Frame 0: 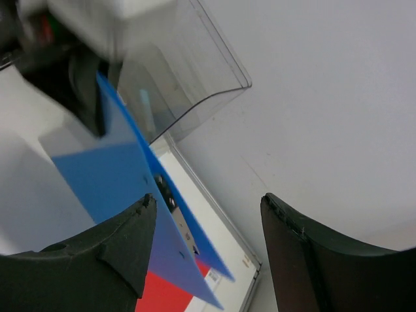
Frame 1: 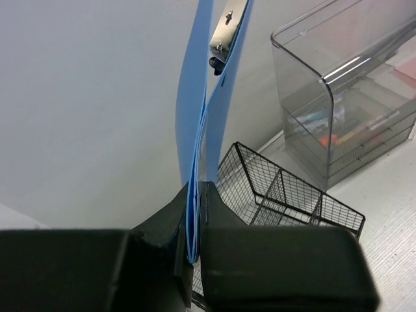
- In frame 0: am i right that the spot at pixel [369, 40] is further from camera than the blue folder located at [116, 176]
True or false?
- true
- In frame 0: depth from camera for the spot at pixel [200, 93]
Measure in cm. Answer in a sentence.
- As far as I can tell, the spot at pixel [200, 93] is 40.7 cm from the camera.
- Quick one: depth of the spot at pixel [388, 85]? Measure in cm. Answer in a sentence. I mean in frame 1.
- Seen from the camera, the spot at pixel [388, 85] lies at a depth of 50.7 cm.
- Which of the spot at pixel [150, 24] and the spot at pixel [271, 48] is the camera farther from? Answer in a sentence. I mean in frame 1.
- Between the spot at pixel [150, 24] and the spot at pixel [271, 48], the one lying at greater depth is the spot at pixel [271, 48].
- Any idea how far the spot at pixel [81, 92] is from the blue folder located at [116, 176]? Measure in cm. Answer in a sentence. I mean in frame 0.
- The direct distance between the spot at pixel [81, 92] and the blue folder located at [116, 176] works out to 10.9 cm.
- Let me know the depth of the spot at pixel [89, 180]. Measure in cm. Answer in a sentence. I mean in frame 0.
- From where the picture was taken, the spot at pixel [89, 180] is about 33.6 cm away.
